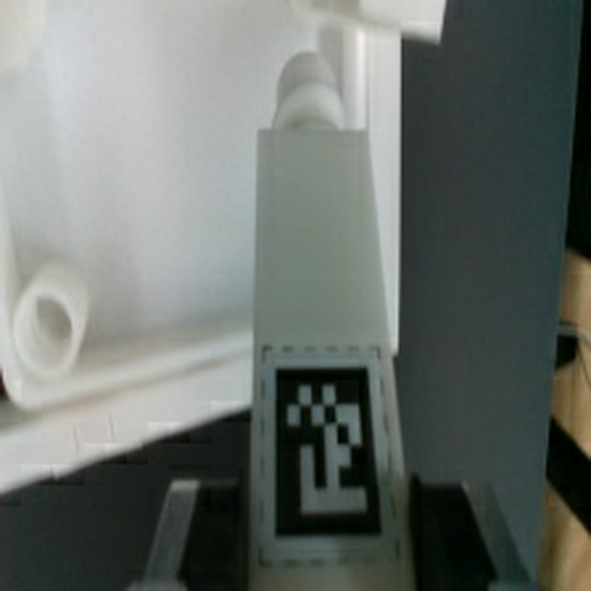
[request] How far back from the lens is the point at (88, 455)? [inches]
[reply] 9.9 in
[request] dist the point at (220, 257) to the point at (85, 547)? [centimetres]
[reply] 15.2 cm
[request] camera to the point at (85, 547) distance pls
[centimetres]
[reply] 29.5 cm
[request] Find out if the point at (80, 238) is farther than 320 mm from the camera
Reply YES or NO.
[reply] NO
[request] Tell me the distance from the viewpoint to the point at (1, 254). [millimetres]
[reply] 233 mm
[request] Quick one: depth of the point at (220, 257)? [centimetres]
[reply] 27.5 cm
